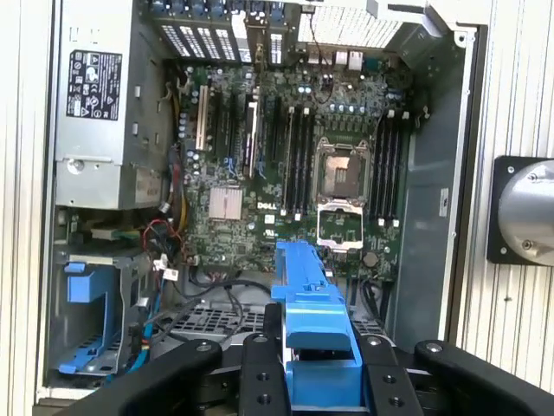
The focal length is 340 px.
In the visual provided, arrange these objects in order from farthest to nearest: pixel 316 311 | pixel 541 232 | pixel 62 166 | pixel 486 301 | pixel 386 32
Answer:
pixel 486 301 → pixel 541 232 → pixel 386 32 → pixel 62 166 → pixel 316 311

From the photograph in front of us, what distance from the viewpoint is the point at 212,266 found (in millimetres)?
498

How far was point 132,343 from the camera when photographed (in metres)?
0.381

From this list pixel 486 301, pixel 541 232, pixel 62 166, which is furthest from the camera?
pixel 486 301

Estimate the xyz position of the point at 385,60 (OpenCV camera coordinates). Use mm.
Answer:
(150, -210, 468)

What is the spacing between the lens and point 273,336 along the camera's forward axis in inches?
4.47

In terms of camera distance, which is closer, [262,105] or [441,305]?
[441,305]

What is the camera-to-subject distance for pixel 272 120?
1.573ft

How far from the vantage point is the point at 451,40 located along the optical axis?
0.342 m

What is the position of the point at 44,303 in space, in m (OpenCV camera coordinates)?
(-0.234, 0.091, 0.342)

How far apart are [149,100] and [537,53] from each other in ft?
1.817

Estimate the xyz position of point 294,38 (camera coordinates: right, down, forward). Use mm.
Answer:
(22, -213, 416)

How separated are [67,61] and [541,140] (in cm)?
63.3

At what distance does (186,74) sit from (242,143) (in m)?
0.114

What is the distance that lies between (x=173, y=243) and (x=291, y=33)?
29.6 centimetres

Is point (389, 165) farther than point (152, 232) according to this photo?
Yes

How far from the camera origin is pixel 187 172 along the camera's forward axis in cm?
48.3

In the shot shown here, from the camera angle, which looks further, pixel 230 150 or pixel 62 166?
pixel 230 150

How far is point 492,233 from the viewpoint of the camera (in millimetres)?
519

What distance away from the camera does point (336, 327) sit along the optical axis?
0.104 metres

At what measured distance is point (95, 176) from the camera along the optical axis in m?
0.337

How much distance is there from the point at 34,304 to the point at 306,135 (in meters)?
0.376

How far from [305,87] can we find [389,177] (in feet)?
0.562
